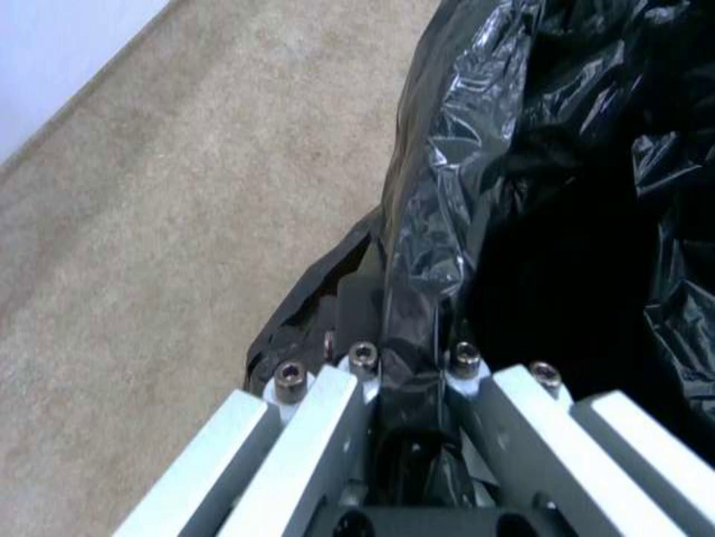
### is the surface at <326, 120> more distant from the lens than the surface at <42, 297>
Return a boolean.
True

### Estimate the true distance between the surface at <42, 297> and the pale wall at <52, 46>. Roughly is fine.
The pale wall at <52, 46> lies at a distance from the surface at <42, 297> of about 10 in.

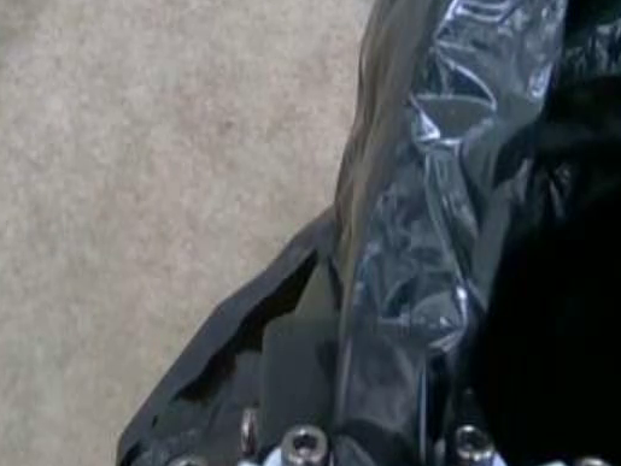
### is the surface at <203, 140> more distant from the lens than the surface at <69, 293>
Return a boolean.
True

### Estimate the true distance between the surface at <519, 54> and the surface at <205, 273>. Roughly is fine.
The surface at <205, 273> lies at a distance from the surface at <519, 54> of about 17 in.

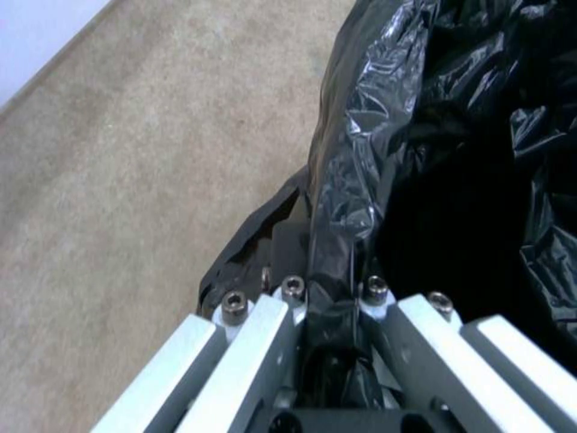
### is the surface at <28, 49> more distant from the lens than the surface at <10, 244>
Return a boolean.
True

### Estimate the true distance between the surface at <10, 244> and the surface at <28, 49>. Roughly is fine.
The surface at <28, 49> lies at a distance from the surface at <10, 244> of about 10 in.

